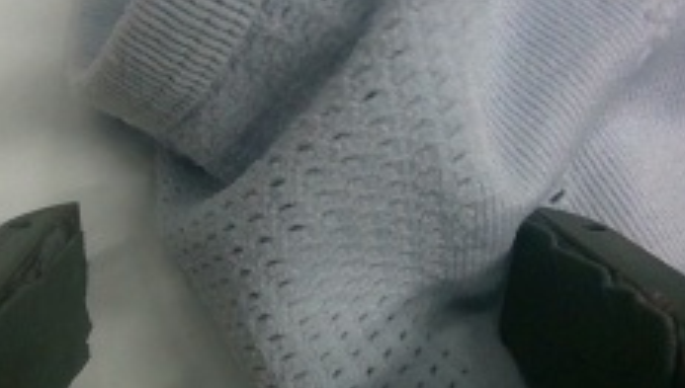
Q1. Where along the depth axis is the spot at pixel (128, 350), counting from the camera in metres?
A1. Approximately 0.098 metres.

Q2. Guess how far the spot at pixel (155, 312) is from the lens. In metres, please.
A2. Maybe 0.099 metres.

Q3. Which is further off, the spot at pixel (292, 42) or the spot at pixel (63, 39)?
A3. The spot at pixel (63, 39) lies farther out.

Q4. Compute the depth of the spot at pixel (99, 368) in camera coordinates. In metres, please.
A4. Around 0.094 metres.

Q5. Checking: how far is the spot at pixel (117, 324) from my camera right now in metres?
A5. It's 0.098 metres away.

